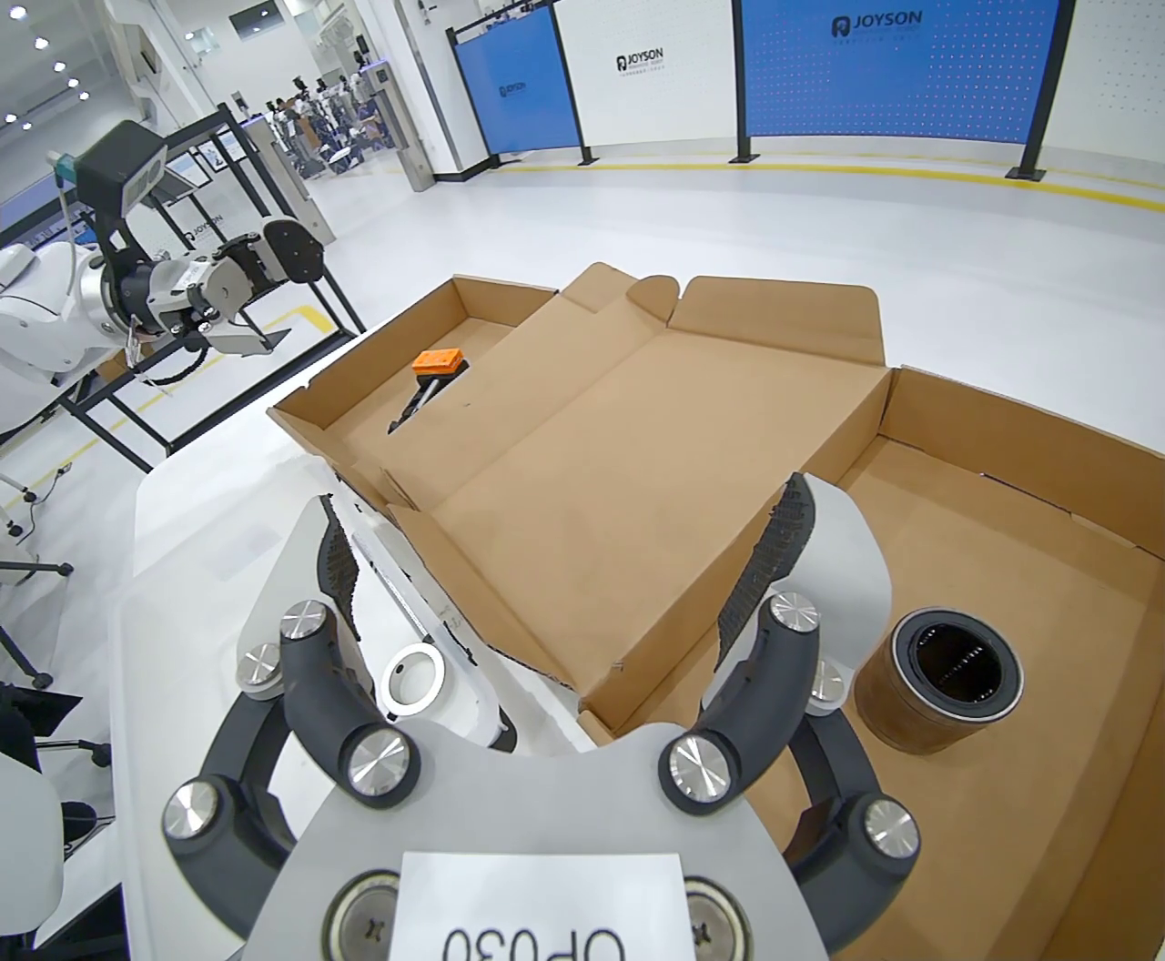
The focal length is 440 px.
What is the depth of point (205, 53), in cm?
389.4
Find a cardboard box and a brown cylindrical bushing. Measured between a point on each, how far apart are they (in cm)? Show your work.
Cardboard box: at (588, 489), depth ≈ 32.6 cm
Brown cylindrical bushing: at (944, 675), depth ≈ 20.0 cm
Gap across the image ≈ 18.8 cm
Depth gap = 32.6 − 20.0 = 12.6 cm
Distance = √(gap across the image² + depth gap²) = √(18.8² + 12.6²) = 22.6 cm
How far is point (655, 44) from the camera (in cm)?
234.2
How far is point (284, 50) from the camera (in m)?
4.21
